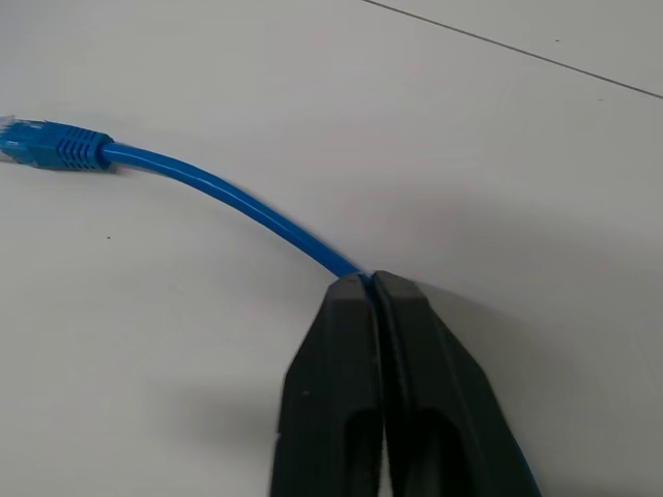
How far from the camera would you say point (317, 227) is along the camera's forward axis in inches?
4.61

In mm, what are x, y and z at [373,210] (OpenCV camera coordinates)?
(13, -11, 118)

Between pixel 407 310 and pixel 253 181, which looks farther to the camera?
pixel 253 181

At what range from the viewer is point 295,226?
0.114 meters

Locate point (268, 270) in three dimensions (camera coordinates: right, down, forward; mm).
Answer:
(-17, 6, 115)

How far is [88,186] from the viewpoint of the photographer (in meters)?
0.129

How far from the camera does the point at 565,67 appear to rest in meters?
0.137

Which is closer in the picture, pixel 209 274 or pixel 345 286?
pixel 345 286

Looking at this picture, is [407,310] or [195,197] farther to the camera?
[195,197]

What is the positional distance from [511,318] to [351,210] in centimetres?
5.1

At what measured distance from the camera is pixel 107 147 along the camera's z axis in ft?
0.405

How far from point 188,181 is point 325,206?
4.1cm

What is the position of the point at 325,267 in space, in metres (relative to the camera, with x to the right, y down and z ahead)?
(-0.001, 0.005, 0.113)

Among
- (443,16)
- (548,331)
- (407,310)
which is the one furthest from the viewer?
(443,16)

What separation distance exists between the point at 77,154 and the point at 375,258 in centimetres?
9.4

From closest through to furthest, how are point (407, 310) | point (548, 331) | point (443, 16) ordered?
1. point (407, 310)
2. point (548, 331)
3. point (443, 16)

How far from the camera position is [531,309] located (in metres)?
0.106

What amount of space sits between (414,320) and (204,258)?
6.9 centimetres

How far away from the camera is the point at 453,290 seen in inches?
4.29

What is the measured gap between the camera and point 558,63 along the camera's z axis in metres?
0.138

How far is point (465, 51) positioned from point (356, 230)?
77 millimetres

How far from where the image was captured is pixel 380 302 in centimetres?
8.1

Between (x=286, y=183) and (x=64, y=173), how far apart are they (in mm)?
74
